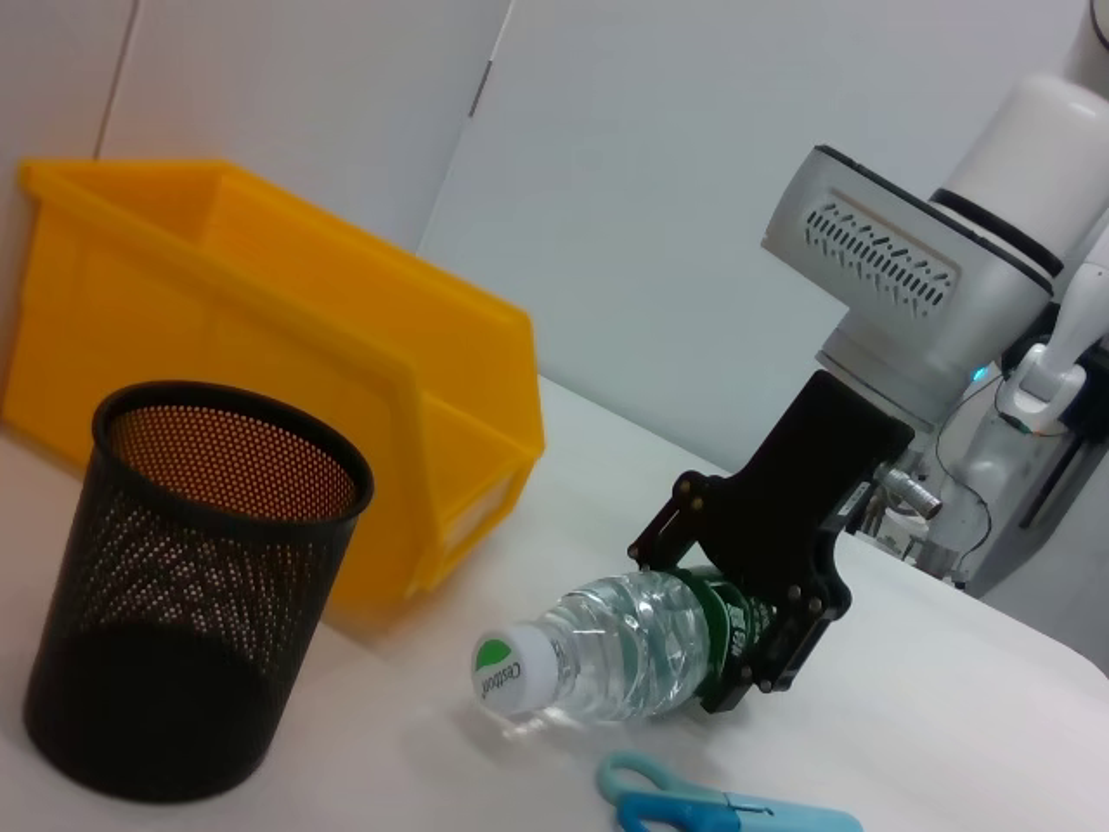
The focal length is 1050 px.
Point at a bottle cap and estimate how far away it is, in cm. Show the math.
Location: (513, 663)
Edges: (472, 678), (557, 661)
Size in pixels = sqrt((557 - 472)^2 + (678 - 661)^2) = 87 px
Physical size ≈ 3.1 cm
Distance = focal length * physical size / size in pixels = 1050 * 3.1 / 87 = 37.4 cm
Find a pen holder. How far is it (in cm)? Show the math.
Location: (175, 631)
Edges: (149, 799), (247, 394)
Size in pixels = sqrt((247 - 149)^2 + (799 - 394)^2) = 417 px
Physical size ≈ 12.8 cm
Distance = focal length * physical size / size in pixels = 1050 * 12.8 / 417 = 32.2 cm
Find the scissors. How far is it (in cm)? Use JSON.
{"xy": [683, 805], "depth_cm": 40.3}
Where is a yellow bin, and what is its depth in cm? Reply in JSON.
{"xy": [175, 269], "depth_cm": 41.4}
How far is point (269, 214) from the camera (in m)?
0.54
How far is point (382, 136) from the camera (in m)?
0.71
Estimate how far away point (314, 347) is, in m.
0.40
